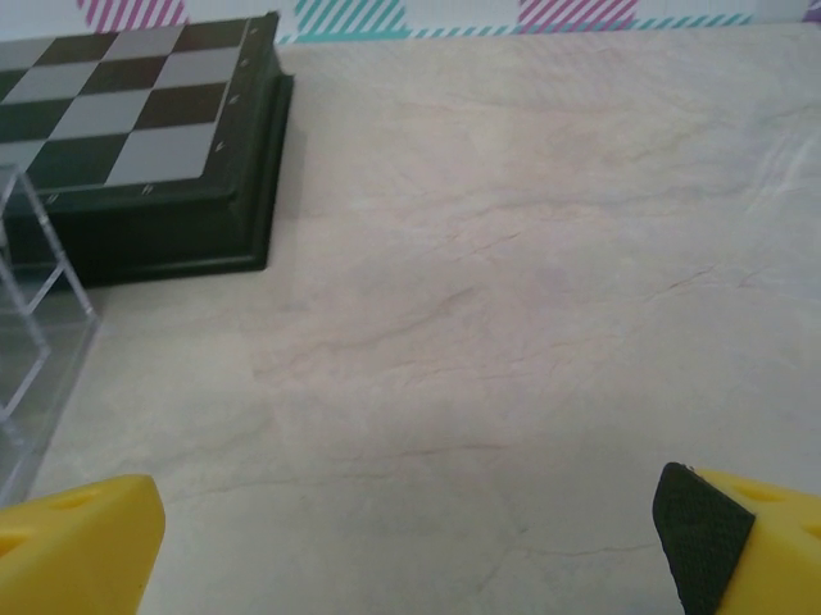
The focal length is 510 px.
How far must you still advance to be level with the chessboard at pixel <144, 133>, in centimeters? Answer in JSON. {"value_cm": 17.4}
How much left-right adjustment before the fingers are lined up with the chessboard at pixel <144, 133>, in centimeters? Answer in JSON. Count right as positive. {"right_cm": -12.2}
